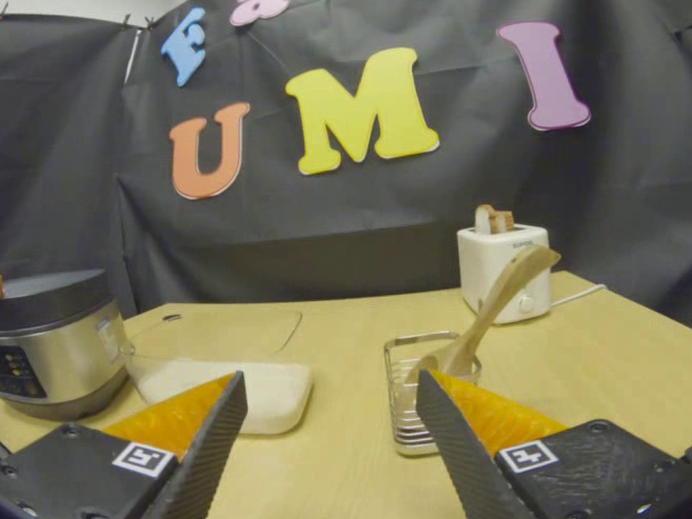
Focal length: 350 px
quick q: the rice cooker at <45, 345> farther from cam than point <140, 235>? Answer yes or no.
No

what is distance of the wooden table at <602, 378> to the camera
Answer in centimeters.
Around 30.4cm

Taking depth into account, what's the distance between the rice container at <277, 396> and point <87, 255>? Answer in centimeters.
Around 113.0cm

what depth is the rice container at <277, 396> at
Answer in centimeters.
Around 34.3cm

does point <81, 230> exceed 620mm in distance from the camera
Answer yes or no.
Yes

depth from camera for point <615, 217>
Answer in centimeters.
Around 62.9cm

